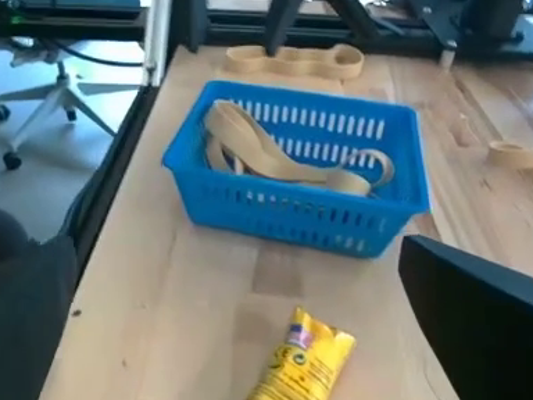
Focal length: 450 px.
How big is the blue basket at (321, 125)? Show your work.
True size ~ 15.2 cm
Opposite edges: (168, 149), (426, 188)
Size in the image = sqrt((426 - 168)**2 + (188 - 149)**2) = 261 px
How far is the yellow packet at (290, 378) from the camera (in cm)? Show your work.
True size ~ 2.9 cm
Opposite edges: (268, 366), (327, 398)
Size in the image = sqrt((327 - 268)**2 + (398 - 366)**2) = 67 px
Depth = focal length * true size / size in the image = 450 * 2.9 / 67 = 19.5 cm
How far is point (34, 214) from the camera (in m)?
1.387
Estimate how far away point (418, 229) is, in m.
0.306
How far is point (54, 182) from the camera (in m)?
1.507
